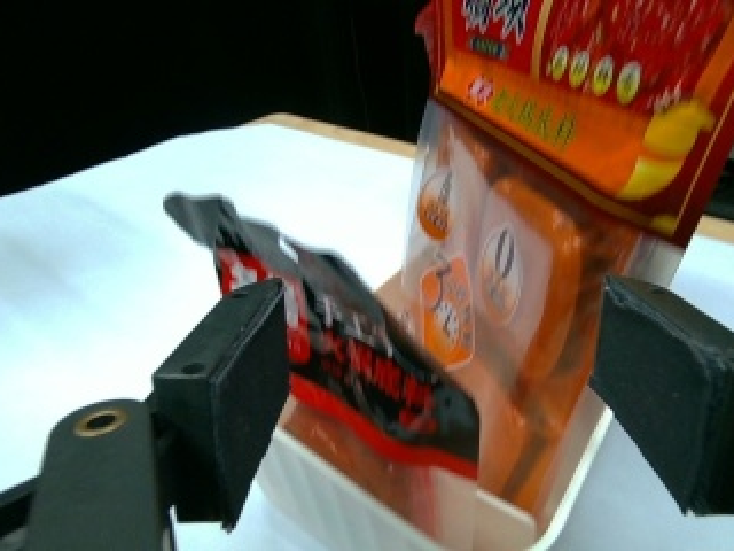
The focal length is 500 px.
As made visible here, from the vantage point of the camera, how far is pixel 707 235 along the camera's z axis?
0.41 m

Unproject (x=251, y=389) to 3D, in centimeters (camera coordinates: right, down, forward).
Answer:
(-1.8, 1.8, 7.8)

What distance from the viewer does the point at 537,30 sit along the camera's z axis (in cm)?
16.9

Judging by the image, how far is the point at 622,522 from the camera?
8.72 inches

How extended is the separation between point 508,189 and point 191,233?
0.11 m

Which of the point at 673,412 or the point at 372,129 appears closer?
the point at 673,412

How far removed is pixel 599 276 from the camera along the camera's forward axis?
0.453ft

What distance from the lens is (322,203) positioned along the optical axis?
19.78 inches

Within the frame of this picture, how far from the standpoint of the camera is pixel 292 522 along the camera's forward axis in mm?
232

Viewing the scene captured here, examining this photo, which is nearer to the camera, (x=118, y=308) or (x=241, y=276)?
(x=241, y=276)

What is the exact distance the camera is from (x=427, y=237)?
24.9cm

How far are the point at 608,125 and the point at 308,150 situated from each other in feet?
1.71

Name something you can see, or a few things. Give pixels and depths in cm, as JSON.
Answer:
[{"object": "black-and-red packet", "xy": [340, 345], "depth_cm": 14.8}, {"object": "orange snack bag", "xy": [558, 148], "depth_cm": 15.3}]

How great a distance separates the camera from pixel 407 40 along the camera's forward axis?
1.61 m

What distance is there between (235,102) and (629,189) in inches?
58.16

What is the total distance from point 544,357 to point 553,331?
10 millimetres

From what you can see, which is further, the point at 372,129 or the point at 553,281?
the point at 372,129

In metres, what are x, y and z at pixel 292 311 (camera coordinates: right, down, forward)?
(-0.023, 0.011, 0.159)
